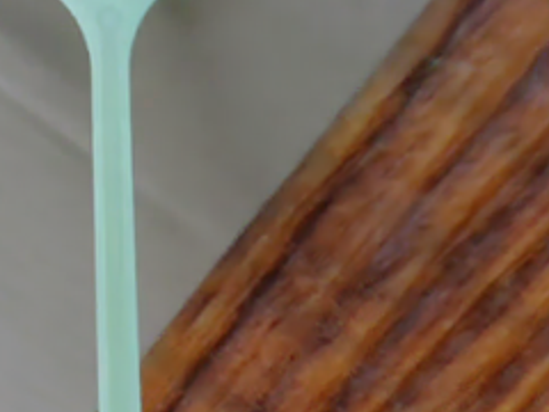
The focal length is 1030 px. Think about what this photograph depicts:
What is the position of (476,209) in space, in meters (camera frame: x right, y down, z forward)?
(0.060, 0.001, 0.323)

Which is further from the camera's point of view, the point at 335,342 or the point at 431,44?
the point at 335,342

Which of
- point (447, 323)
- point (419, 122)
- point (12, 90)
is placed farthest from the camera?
point (447, 323)

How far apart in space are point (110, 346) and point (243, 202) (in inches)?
5.70

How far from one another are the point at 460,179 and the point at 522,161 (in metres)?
0.018

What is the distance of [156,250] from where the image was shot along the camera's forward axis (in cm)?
30.8

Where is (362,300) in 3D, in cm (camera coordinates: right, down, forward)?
(2.7, 3.0, 32.7)

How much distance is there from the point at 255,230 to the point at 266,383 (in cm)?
5.3

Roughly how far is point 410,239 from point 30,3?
133 millimetres

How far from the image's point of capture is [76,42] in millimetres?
288

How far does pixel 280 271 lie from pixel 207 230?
28 millimetres

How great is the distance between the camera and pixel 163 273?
31.1 centimetres

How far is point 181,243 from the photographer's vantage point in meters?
0.309

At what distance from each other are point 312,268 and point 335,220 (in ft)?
0.054

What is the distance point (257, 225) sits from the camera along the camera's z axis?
1.027 ft

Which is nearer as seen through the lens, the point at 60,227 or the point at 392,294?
the point at 60,227

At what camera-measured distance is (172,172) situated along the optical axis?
0.303 meters

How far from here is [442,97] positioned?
0.311m

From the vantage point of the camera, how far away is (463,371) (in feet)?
1.113

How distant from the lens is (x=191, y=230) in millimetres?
308

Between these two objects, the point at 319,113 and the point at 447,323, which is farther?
the point at 447,323

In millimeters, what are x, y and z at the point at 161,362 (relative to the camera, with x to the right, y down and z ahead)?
(-35, 50, 324)

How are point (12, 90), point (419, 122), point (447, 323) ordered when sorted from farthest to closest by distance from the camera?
1. point (447, 323)
2. point (419, 122)
3. point (12, 90)
